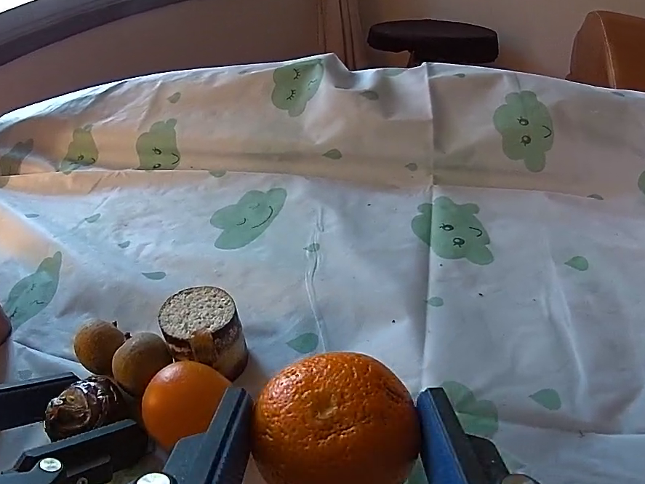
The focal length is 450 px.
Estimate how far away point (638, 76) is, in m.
0.831
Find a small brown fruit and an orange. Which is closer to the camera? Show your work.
Small brown fruit: at (142, 354), depth ≈ 16.3 cm
Orange: at (336, 423), depth ≈ 10.2 cm
Comparison: 10.2 < 16.3
Closer to the camera: orange
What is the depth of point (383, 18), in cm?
214.6
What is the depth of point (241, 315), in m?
0.205
